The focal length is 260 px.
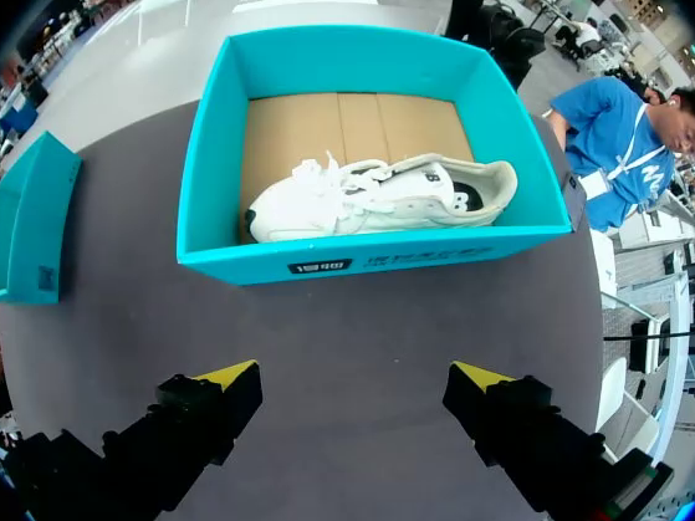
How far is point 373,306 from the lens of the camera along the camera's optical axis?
1.011ft

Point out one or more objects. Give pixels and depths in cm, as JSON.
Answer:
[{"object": "white shoe", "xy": [374, 197], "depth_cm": 22.9}]

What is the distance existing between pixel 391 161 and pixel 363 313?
0.694 ft

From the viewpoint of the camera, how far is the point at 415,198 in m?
0.216

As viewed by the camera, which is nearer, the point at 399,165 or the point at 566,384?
the point at 399,165

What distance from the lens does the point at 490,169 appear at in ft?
0.793

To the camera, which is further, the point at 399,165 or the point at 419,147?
the point at 419,147

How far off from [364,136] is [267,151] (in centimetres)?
13.9

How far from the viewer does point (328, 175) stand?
24.3 centimetres

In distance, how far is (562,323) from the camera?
33.1cm

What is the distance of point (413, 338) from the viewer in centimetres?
30.5

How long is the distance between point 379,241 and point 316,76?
30.7 centimetres

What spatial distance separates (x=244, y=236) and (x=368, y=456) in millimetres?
324

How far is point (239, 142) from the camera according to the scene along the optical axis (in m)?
0.308

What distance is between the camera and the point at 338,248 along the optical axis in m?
0.179

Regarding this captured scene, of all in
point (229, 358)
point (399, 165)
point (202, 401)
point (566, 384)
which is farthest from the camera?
point (566, 384)

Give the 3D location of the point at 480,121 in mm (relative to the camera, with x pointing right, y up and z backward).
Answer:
(204, 219, -327)

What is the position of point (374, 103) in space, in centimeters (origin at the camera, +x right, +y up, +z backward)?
(4.2, 25.1, -36.4)
